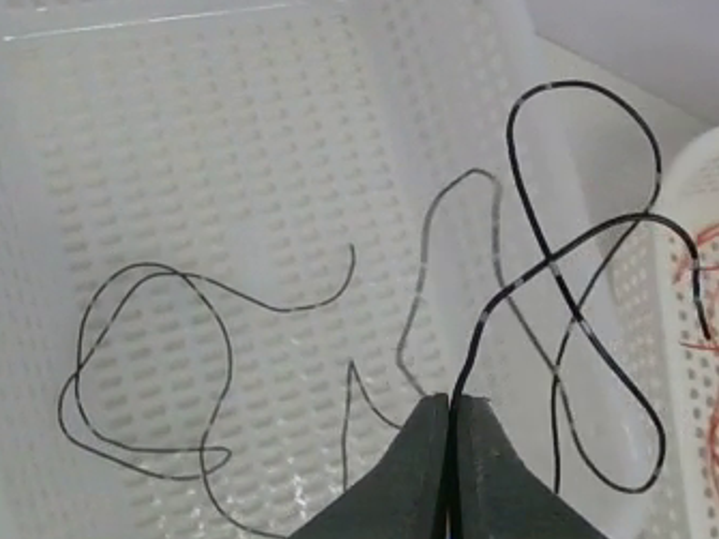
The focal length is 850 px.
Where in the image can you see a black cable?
[548,267]

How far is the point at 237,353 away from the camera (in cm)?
42.7

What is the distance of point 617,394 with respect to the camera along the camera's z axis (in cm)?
36.9

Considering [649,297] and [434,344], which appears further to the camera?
[434,344]

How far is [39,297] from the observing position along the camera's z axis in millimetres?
401

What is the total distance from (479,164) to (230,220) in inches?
5.09

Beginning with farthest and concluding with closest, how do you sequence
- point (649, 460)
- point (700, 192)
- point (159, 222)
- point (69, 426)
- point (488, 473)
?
point (700, 192)
point (159, 222)
point (69, 426)
point (649, 460)
point (488, 473)

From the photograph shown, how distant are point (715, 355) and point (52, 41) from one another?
0.407m

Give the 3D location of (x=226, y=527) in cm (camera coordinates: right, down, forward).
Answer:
(-6.3, 12.4, 40.9)

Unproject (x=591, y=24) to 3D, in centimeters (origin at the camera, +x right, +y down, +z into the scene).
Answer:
(13.7, -14.4, 49.2)

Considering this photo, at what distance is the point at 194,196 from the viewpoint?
43.8cm

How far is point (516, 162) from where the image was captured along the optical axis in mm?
402

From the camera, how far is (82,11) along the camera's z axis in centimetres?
43.7

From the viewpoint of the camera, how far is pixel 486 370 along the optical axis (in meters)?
0.441

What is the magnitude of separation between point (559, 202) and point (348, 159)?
0.418 feet

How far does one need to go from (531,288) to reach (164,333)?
0.180 metres

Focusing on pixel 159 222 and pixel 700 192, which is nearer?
pixel 159 222

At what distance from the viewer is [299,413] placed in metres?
0.428
